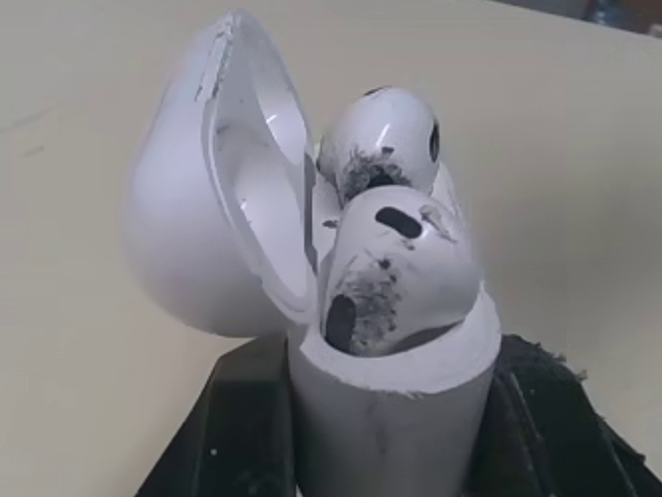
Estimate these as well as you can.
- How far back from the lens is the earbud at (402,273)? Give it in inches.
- 2.7 in
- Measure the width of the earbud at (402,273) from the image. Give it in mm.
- 15 mm
